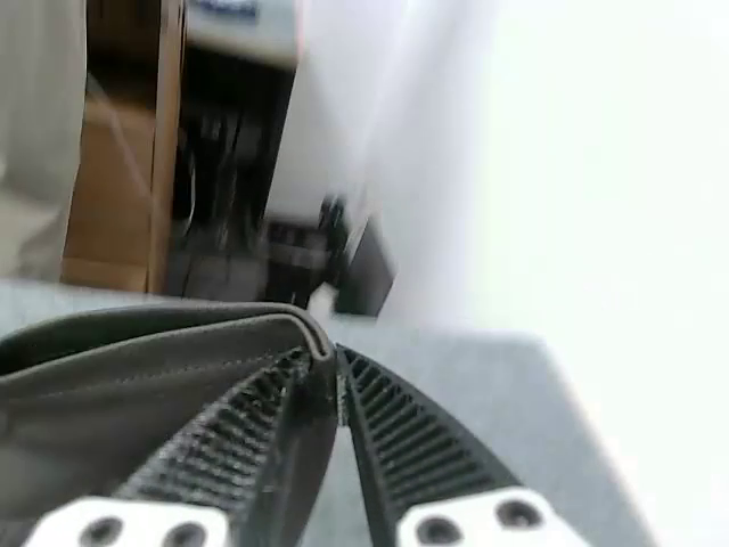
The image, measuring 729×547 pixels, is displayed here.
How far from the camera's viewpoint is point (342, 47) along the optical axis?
1212mm

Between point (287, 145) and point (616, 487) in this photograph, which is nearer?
point (616, 487)

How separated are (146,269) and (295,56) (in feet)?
1.924

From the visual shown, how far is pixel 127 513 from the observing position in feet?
0.240

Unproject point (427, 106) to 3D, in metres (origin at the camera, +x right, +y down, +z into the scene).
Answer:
(0.140, -0.322, 1.048)

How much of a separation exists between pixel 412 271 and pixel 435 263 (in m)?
0.088

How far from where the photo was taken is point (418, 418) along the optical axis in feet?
0.327

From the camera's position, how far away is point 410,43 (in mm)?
1134

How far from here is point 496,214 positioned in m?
0.816

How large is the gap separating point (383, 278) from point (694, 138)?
26.98 inches

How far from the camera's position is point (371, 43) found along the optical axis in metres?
1.186

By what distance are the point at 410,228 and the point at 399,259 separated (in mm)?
78

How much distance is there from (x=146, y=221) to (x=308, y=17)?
59.5cm

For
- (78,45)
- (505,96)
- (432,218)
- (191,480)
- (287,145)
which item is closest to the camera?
(191,480)

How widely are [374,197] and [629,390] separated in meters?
0.805

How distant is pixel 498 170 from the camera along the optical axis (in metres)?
0.820

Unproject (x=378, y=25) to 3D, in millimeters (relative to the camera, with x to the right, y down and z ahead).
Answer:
(45, -537, 1162)

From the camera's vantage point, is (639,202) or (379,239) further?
(379,239)

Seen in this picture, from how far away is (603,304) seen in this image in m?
0.609

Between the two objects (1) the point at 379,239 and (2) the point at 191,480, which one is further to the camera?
(1) the point at 379,239

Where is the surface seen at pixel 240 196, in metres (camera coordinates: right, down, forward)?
(-0.335, -0.197, 1.475)

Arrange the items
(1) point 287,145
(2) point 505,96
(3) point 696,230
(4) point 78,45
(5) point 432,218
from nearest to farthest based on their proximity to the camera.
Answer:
1. (3) point 696,230
2. (4) point 78,45
3. (2) point 505,96
4. (5) point 432,218
5. (1) point 287,145

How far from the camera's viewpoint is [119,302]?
565 mm
